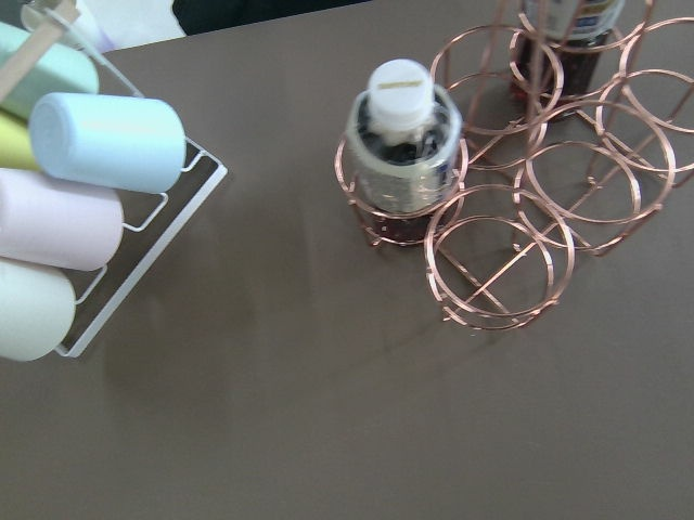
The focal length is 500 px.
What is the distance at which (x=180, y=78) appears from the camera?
52.3 cm

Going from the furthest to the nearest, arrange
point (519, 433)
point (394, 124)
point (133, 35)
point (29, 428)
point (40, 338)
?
1. point (133, 35)
2. point (29, 428)
3. point (519, 433)
4. point (40, 338)
5. point (394, 124)

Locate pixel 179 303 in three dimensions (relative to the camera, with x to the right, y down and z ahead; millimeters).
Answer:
(-153, 37, 459)

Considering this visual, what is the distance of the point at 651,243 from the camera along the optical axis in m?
0.41

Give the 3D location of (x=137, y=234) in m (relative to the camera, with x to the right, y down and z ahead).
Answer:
(-0.200, -0.027, 0.480)

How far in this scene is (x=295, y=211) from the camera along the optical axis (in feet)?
1.52

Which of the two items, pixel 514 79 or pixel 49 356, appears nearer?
pixel 514 79

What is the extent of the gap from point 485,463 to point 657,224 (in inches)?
9.37

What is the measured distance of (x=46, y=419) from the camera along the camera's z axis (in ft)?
1.47

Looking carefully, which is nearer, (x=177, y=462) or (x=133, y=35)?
(x=177, y=462)

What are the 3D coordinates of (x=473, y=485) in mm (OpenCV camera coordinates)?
(95, 169, 382)

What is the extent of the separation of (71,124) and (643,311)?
0.44 m

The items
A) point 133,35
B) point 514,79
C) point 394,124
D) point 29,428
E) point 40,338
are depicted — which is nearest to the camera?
point 394,124

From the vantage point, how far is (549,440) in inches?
15.04

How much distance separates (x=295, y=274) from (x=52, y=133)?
21.2 cm

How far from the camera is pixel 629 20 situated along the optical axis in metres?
0.46

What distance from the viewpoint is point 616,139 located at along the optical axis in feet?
1.43

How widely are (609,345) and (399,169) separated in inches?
9.62

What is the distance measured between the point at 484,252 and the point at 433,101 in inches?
8.15

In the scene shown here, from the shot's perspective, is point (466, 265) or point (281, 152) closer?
point (466, 265)

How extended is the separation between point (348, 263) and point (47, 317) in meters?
0.23

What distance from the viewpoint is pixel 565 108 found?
41.0cm

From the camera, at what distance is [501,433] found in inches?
15.31
